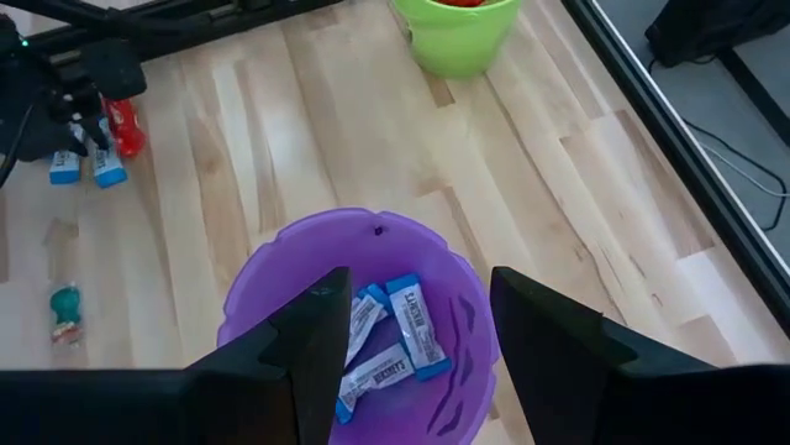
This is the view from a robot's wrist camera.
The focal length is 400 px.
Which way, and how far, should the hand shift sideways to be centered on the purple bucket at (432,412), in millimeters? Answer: 21 right
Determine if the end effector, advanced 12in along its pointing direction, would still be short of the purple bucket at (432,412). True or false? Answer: False.
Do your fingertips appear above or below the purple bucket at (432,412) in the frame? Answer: Above.
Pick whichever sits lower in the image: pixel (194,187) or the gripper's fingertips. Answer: The gripper's fingertips.
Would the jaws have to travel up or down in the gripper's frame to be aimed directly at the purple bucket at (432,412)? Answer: down
